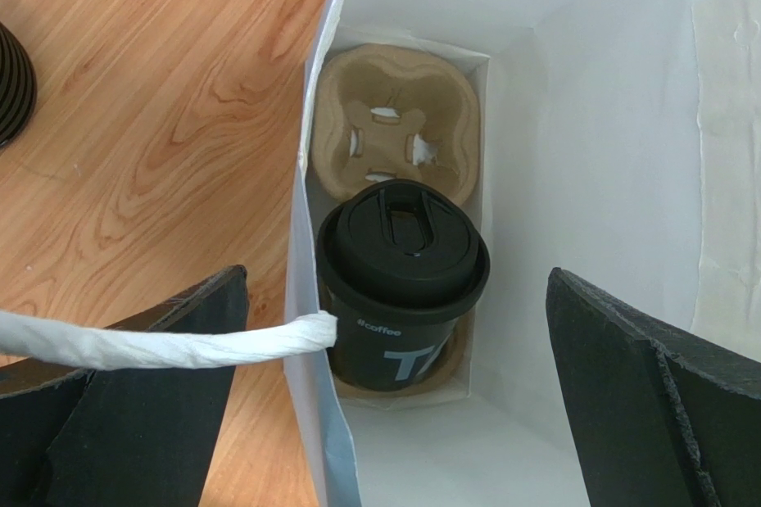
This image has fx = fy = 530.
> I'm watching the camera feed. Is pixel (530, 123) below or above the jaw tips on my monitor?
above
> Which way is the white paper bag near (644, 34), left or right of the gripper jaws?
right
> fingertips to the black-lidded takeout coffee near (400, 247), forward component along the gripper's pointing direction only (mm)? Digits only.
76
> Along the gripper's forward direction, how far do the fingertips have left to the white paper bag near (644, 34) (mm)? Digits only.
108
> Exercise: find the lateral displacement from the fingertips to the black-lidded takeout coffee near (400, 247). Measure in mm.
1 right
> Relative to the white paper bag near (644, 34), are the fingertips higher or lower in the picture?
lower
